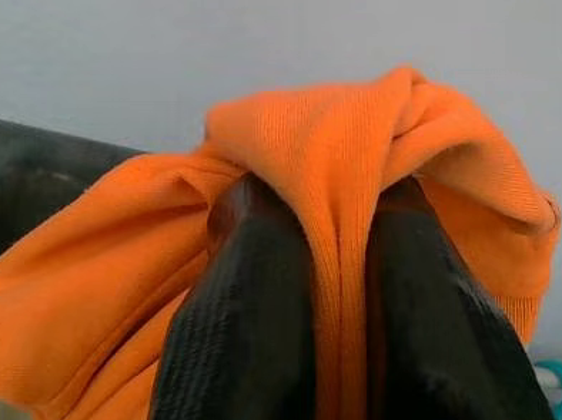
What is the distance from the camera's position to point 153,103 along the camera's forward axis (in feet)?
1.633

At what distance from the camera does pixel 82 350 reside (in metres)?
0.107

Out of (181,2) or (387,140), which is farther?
(181,2)

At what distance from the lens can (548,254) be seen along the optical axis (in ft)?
0.351

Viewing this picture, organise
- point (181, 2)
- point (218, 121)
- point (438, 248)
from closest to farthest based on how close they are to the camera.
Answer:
point (438, 248), point (218, 121), point (181, 2)

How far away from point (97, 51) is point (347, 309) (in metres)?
0.469

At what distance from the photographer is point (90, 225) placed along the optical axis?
115 millimetres

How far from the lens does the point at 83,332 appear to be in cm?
10.7

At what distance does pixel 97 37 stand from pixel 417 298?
1.568ft

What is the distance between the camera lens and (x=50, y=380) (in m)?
0.108

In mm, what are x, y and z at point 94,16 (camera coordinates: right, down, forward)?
(-158, -165, 475)

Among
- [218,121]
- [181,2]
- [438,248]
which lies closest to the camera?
[438,248]

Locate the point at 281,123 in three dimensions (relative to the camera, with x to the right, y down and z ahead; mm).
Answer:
(0, -12, 81)

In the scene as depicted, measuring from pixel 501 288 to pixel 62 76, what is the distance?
0.454 meters

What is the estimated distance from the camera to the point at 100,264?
111 millimetres

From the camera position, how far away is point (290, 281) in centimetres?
6.2

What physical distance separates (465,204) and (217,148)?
45mm

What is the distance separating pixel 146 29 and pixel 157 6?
2.2cm

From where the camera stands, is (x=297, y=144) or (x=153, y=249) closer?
(x=297, y=144)

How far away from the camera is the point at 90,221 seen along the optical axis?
115 mm

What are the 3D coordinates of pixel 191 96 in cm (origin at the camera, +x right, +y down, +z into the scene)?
(-7.8, -10.1, 50.0)

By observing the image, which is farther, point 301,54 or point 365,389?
point 301,54
